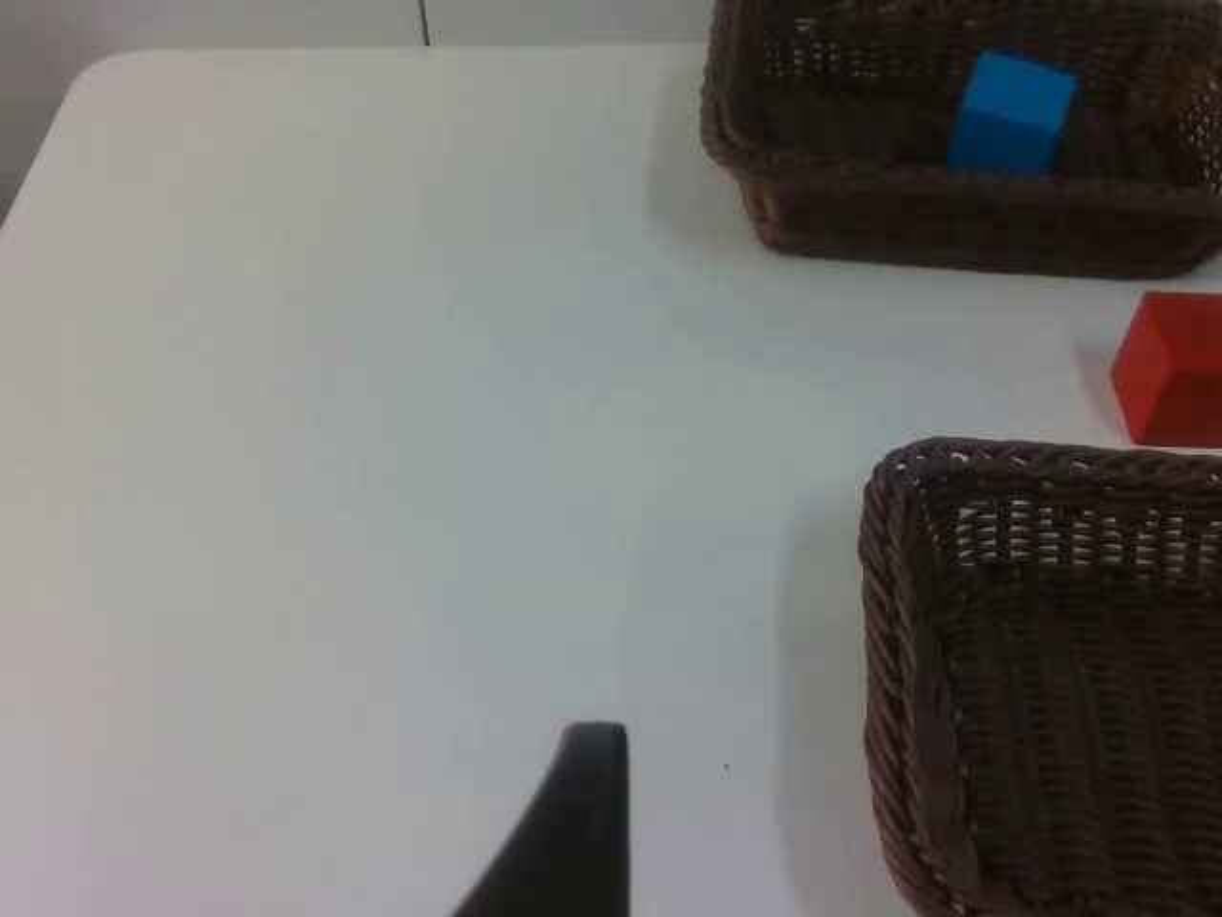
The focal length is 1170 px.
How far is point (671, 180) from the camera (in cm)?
65.8
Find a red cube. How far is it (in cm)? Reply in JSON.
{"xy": [1169, 369], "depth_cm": 49.8}
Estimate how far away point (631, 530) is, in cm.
49.5
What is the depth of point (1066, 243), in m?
0.576
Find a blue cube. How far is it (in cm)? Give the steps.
Location: (1011, 117)
Edges: (960, 106), (1059, 135)
Apparent size = √((1059 - 960)² + (135 - 106)²) = 103 px
True size ≈ 4.9 cm
Distance from the camera = focal length · true size / apparent size = 1170 · 4.9 / 103 = 55.7 cm
